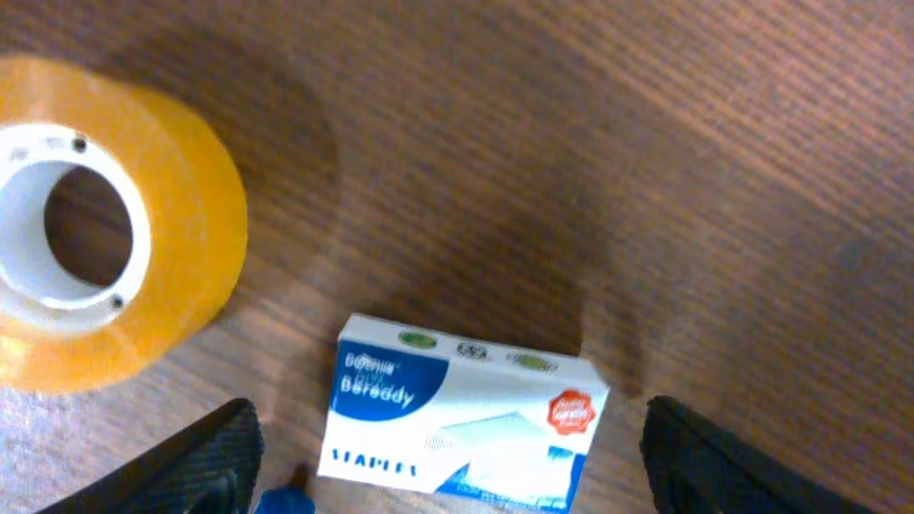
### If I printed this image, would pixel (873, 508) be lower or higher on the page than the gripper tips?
Pixel (873, 508) is lower in the image.

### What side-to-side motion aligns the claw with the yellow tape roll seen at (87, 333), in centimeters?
From here, 6.3 centimeters to the left.

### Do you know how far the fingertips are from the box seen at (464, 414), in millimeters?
10 millimeters, roughly.

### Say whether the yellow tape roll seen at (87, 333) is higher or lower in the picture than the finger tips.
In the picture, the yellow tape roll seen at (87, 333) appears higher than the finger tips.

